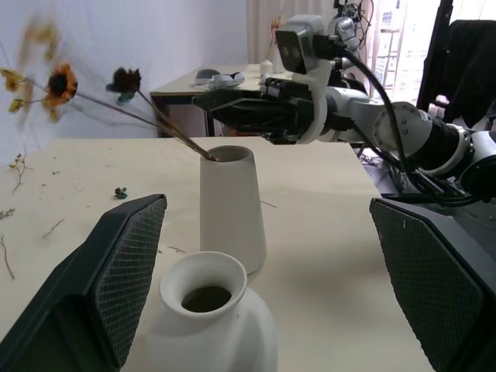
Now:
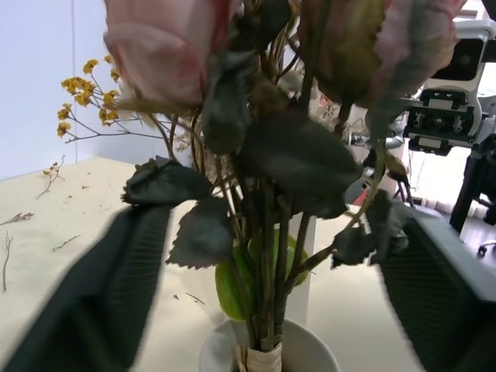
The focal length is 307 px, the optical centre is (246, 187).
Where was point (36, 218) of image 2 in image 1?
[18, 213]
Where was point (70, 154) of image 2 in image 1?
[30, 142]
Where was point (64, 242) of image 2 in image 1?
[52, 228]
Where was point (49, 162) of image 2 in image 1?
[12, 155]
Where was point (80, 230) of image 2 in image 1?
[63, 214]
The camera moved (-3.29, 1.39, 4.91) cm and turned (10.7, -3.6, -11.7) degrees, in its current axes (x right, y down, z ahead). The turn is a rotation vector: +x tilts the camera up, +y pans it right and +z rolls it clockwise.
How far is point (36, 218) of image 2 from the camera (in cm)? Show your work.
Match in image 1: (18, 213)
Lens distortion: small
Without the rotation = (18, 213) rotated by (-10.7, 3.6, 11.7) degrees = (36, 225)
Disparity in y = 225 − 218 = 7 px, too small to triangulate
Depth by eye ≈ 49.9 cm
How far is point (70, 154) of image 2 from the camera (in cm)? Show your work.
Match in image 1: (30, 142)
Lens distortion: small
Without the rotation = (30, 142) rotated by (-10.7, 3.6, 11.7) degrees = (69, 162)
Disparity in y = 162 − 154 = 8 px, too small to triangulate
Depth by eye ≈ 77.2 cm
